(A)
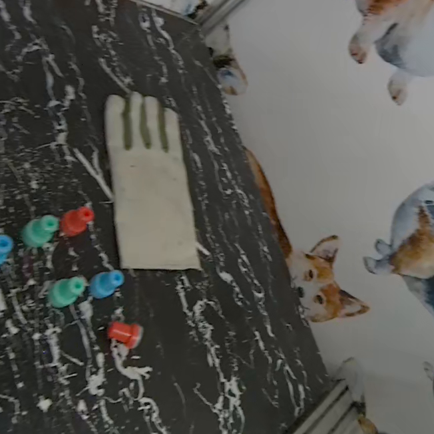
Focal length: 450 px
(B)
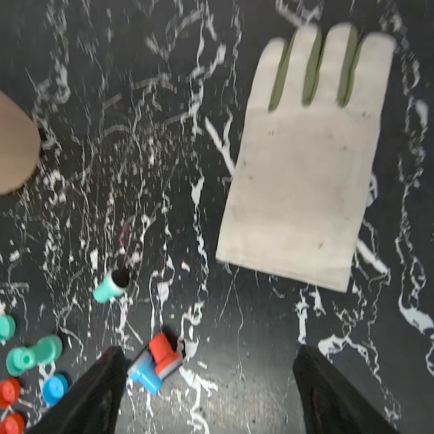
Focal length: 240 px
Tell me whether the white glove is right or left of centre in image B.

right

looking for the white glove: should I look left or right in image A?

left

